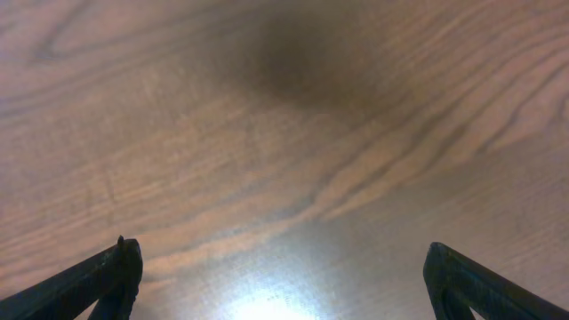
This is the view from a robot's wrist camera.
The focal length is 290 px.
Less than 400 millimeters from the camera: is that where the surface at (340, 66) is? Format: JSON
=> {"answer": true}
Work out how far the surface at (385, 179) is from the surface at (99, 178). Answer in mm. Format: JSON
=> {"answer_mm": 259}
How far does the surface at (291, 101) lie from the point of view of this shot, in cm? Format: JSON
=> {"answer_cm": 25.9}
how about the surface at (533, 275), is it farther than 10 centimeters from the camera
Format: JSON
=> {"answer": true}
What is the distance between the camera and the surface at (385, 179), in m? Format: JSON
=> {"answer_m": 0.250}
